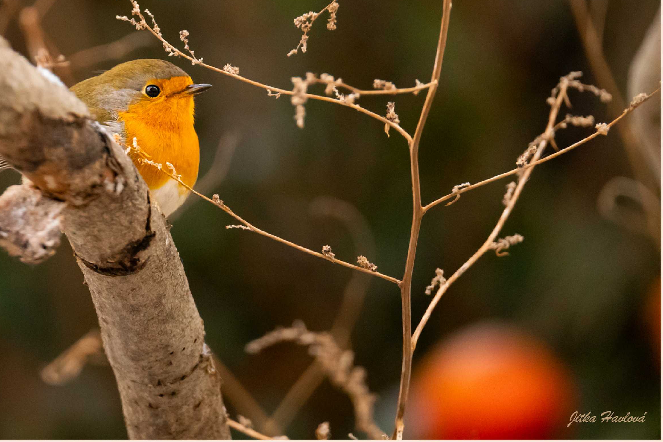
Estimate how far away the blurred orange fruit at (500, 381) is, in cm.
463.4
